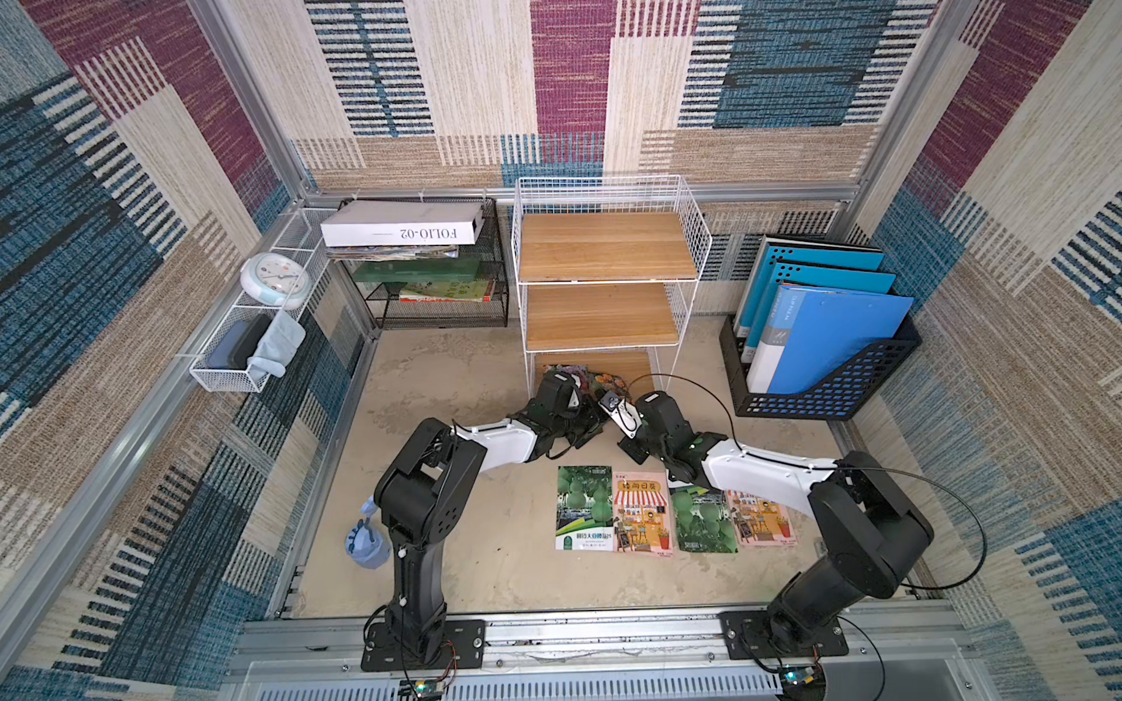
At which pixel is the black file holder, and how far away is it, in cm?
(840, 391), 94.0 cm
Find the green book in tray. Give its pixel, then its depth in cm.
(463, 269), 103.3 cm
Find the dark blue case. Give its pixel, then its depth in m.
(239, 341), 0.663 m
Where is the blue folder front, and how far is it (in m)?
(811, 335), 0.889 m
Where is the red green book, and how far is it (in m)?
(467, 290), 1.028 m
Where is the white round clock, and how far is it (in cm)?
(275, 279), 76.0 cm
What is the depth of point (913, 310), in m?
0.847
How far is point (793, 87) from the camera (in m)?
0.816
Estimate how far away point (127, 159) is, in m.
0.580
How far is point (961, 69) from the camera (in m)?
0.735
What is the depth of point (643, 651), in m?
0.744
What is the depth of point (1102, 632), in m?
0.562
